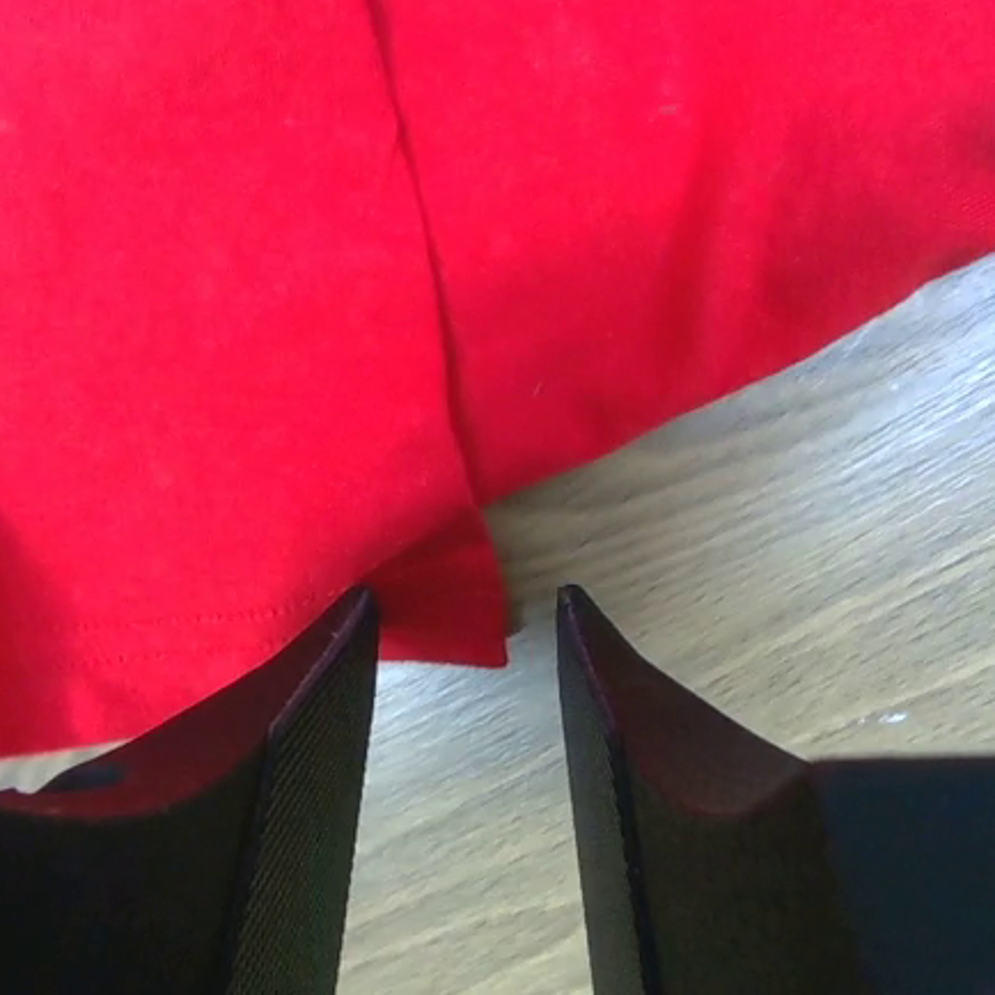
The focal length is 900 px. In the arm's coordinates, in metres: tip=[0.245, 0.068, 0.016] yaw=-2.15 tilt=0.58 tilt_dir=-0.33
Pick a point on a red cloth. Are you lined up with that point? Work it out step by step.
Red cloth: at (200, 262)
Where the gripper would land: (465, 604)
Offset right in the image ≈ -0.037 m
Offset up in the image ≈ 0.057 m
Image right, in the arm's axes = (cos(yaw), sin(yaw)) = (cos(-2.15), sin(-2.15)) = (-0.547, -0.837)
Image up, in the arm's axes = (-sin(yaw), cos(yaw)) = (0.837, -0.547)
Move = offset right × image right + offset up × image up = -0.037 × (-0.547, -0.837) + 0.057 × (0.837, -0.547) = (0.068, 0.000) m
New position = tip + move = (0.245, 0.068) + (0.068, 0.000) = (0.313, 0.068) m
Length of the move = √(0.068² + 0.000²) = 0.068 m
Lined up (within 0.02 m)? 0.068 ≥ 0.02, so no
